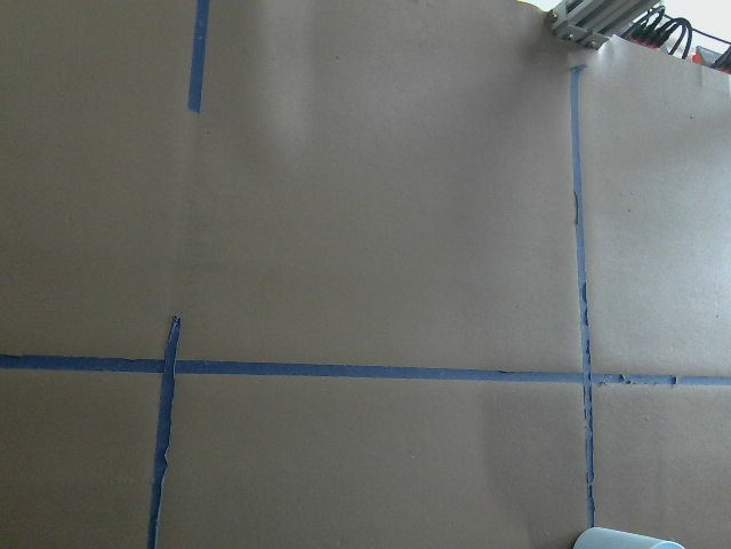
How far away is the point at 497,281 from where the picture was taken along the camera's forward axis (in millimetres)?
518

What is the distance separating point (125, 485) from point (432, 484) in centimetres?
24.7

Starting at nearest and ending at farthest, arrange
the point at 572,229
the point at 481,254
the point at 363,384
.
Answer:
the point at 363,384, the point at 481,254, the point at 572,229

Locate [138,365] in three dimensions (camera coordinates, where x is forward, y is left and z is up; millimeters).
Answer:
(391, 167, -65)

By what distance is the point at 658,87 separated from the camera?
643 mm

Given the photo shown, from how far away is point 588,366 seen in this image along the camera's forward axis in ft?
1.79

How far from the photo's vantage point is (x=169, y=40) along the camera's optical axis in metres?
0.43

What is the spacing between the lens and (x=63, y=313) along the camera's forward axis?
378 mm

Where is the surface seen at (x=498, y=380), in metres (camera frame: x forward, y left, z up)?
(0.503, -0.125, -0.097)

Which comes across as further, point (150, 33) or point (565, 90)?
point (565, 90)

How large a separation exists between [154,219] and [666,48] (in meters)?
0.69

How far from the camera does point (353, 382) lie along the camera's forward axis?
450mm

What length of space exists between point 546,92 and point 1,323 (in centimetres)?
54.5

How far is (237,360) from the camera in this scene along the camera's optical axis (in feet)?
1.37

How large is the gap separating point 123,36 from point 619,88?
526 mm

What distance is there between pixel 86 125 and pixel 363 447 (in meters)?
0.34

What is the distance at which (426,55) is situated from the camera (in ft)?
1.72

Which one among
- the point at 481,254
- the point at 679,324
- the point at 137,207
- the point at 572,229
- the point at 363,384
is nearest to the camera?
the point at 137,207

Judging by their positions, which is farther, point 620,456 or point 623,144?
point 623,144

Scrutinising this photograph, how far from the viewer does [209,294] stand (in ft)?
1.37

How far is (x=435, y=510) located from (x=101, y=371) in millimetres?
296

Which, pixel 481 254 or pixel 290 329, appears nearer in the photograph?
pixel 290 329

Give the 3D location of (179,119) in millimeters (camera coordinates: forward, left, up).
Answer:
(427, 150, 127)
